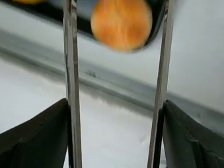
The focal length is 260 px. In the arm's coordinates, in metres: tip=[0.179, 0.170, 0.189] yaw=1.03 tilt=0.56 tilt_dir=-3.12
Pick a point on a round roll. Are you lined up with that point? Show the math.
Round roll: pixel (121, 19)
Where the gripper would land: (168, 33)
Offset right in the image ≈ -0.042 m
Offset up in the image ≈ 0.021 m
Image right, in the arm's axes = (cos(yaw), sin(yaw)) = (cos(1.03), sin(1.03)) = (0.515, 0.857)
Image up, in the arm's axes = (-sin(yaw), cos(yaw)) = (-0.857, 0.515)
Move = offset right × image right + offset up × image up = -0.042 × (0.515, 0.857) + 0.021 × (-0.857, 0.515) = (-0.040, -0.025) m
New position = tip + move = (0.179, 0.170) + (-0.040, -0.025) = (0.139, 0.145) m
Length of the move = √((-0.040)² + (-0.025)²) = 0.047 m
Lined up (within 0.02 m)? 0.047 ≥ 0.02, so no
